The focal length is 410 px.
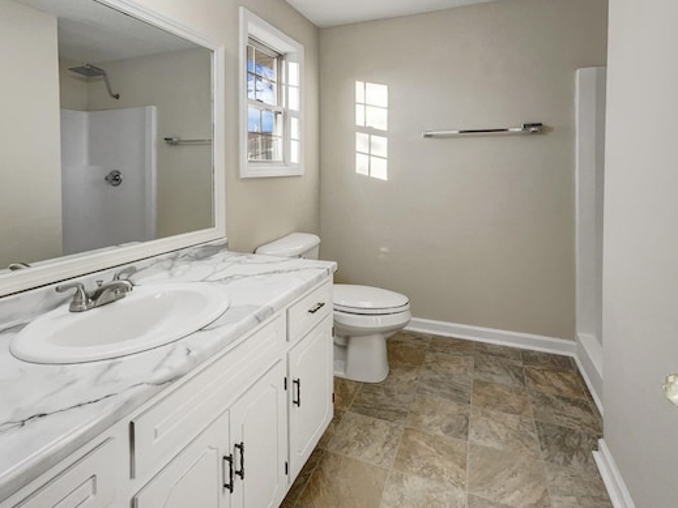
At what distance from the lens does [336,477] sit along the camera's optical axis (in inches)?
63.7

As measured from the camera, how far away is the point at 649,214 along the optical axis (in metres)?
1.22

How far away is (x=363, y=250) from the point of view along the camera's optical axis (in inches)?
125

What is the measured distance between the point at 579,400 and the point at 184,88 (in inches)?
96.3

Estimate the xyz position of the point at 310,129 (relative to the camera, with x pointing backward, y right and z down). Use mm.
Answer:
(-3001, -214, -903)

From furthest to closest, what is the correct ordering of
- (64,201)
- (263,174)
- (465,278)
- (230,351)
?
(465,278) → (263,174) → (64,201) → (230,351)

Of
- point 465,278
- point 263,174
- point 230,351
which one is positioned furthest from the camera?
point 465,278

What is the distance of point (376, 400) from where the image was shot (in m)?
2.18

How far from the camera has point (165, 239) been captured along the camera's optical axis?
5.35 feet

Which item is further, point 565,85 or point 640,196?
point 565,85

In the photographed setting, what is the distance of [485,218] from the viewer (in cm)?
283

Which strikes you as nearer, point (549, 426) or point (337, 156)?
point (549, 426)

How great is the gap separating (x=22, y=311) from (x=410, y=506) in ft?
4.59

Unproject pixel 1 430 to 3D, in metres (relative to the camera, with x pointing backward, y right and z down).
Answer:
(-0.59, -0.50, 0.26)

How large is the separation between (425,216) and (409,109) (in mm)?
757

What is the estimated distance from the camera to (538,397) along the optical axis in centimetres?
222

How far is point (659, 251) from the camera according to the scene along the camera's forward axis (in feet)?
3.77

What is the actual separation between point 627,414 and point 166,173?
1890 mm

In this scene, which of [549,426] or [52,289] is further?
[549,426]

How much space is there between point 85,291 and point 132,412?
61 centimetres

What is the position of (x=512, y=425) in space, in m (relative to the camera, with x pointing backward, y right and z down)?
(-1.98, 0.82, 0.81)

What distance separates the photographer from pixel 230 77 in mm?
2011

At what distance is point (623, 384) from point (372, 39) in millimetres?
2597
